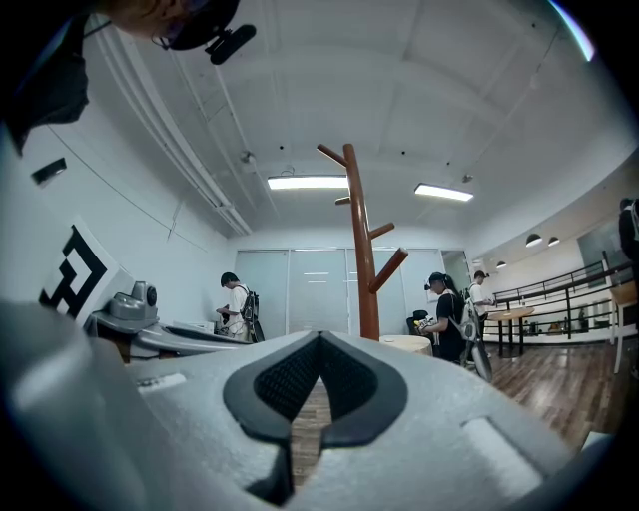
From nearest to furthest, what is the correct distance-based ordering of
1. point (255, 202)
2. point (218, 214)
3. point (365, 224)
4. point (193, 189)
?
point (365, 224)
point (193, 189)
point (218, 214)
point (255, 202)

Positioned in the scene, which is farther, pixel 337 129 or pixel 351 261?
pixel 351 261

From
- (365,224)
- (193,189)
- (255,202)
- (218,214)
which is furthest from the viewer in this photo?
(255,202)

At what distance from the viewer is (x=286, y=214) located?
2992mm

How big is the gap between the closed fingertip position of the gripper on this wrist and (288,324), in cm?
253.3

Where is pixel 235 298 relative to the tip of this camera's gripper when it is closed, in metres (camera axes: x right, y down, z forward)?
(-1.174, 0.537, 1.764)

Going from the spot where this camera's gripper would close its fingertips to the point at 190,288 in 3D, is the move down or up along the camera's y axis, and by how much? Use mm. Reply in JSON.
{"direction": "down", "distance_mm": 414}

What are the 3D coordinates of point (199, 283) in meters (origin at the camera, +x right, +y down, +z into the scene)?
(-1.853, 0.423, 1.908)

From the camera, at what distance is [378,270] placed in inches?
104.71

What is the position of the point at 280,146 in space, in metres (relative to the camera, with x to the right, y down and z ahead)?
(-0.659, -1.778, 2.071)

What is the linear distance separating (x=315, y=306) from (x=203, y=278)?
1.873 meters

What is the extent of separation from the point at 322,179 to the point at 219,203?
5.089 ft

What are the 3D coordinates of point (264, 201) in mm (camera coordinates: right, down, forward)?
(-1237, -1201, 3054)

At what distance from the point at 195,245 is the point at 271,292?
1.452 meters

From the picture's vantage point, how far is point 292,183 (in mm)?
1806

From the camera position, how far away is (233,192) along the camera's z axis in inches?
102.92

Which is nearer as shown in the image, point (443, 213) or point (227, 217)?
point (227, 217)

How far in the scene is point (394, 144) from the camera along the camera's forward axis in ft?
6.574

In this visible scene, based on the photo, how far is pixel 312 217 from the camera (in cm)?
298.8

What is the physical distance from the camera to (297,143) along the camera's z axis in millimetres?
2044

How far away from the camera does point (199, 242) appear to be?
1.988 meters

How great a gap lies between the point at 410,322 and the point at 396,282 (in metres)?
0.752

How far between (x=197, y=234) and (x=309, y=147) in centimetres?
224.9

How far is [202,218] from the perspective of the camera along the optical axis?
6.748 feet

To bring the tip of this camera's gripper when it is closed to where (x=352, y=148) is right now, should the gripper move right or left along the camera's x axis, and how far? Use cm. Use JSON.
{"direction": "right", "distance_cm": 9.7}

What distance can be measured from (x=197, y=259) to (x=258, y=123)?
2.242 m

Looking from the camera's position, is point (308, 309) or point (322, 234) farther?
point (322, 234)
